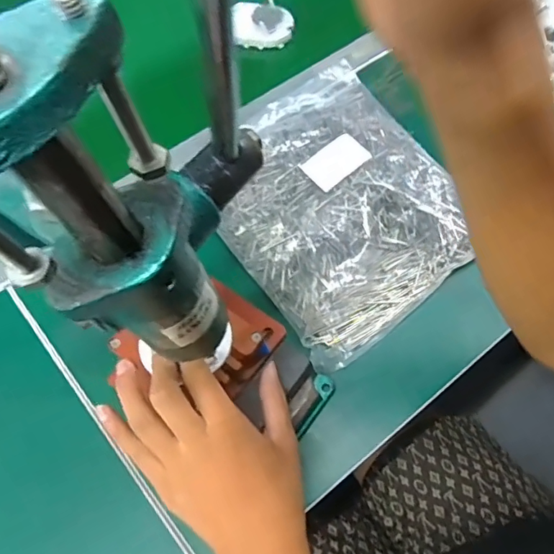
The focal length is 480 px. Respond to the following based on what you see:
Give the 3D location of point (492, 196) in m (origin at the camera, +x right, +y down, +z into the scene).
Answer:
(0.097, -0.035, 0.205)

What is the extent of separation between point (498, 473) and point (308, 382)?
12.07 inches

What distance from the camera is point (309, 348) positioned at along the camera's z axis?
438mm

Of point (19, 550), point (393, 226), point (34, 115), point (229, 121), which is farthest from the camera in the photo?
point (19, 550)

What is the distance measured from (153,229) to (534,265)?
0.613ft

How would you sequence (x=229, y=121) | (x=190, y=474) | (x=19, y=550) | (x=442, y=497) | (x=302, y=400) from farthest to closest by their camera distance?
(x=19, y=550) → (x=442, y=497) → (x=302, y=400) → (x=190, y=474) → (x=229, y=121)

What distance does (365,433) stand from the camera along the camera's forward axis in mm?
705

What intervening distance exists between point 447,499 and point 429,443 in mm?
70

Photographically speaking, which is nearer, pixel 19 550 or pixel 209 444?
pixel 209 444

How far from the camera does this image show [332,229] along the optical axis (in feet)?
1.55

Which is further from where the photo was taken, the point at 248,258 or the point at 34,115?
the point at 248,258

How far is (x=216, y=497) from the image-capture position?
0.31 meters

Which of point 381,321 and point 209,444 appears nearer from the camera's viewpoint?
point 209,444

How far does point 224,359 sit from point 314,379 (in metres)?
0.11

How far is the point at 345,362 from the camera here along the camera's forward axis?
439 millimetres

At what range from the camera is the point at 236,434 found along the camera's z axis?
31.8 cm

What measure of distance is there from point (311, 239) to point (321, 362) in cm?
12.0

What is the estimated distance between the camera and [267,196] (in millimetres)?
493

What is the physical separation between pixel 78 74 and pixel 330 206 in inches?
13.73

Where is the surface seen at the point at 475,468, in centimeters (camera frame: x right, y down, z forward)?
(24.3, 23.4, 53.4)

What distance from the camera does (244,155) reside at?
0.882 ft

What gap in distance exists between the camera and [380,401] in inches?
27.34

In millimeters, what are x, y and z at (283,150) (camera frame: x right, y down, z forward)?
(13, -122, 499)
